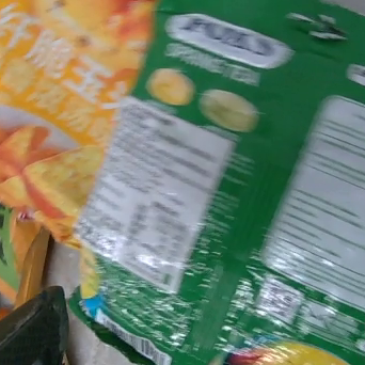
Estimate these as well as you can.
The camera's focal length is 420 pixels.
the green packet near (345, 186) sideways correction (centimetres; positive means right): 3.9
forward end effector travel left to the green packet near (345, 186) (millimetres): 41
